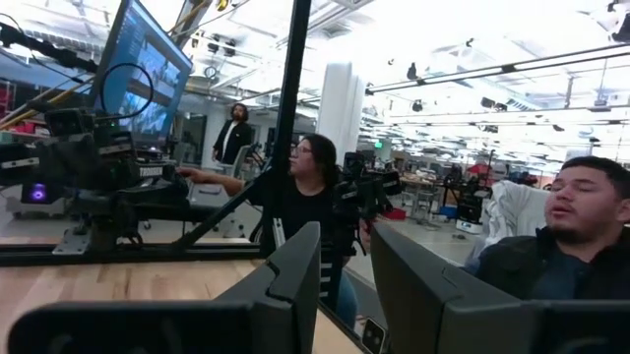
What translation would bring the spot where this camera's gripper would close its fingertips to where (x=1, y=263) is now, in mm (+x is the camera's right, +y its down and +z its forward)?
(-481, 105, 361)

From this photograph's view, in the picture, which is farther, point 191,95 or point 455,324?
point 191,95

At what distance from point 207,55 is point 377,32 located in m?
2.291

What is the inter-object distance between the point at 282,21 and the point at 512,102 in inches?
128.61

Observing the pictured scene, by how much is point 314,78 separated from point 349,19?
890 mm

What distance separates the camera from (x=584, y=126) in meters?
4.125

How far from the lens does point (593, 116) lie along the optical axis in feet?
13.381

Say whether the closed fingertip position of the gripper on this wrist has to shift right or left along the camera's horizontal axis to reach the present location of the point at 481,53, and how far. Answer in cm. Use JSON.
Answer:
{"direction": "right", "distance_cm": 191.5}

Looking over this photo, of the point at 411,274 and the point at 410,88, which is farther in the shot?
the point at 410,88

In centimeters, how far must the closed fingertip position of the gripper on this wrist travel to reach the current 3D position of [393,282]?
2.9

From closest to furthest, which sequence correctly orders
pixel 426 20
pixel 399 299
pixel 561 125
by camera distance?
pixel 399 299
pixel 426 20
pixel 561 125

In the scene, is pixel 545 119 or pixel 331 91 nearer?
pixel 331 91

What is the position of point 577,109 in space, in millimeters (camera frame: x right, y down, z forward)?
(3275, -887, 3972)

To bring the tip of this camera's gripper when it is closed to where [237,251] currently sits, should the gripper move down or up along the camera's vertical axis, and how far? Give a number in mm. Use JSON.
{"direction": "down", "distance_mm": 129}

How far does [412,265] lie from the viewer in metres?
0.074

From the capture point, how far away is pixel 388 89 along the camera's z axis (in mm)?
4689

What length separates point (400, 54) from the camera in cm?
401.9

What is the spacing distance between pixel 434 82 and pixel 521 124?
1.314 metres

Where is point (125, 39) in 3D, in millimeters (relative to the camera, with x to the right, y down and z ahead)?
(-399, -291, 655)

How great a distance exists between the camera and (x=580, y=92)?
393.4 cm

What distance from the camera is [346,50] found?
391.0cm

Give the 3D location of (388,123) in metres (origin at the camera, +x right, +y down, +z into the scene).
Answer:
(1.056, -0.845, 4.765)

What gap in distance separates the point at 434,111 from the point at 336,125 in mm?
1719

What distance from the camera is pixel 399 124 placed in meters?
4.728

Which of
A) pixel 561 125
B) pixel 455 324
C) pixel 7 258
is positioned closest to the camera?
pixel 455 324

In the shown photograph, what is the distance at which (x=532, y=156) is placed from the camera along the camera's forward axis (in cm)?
432.6

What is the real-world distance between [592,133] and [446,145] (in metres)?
1.780
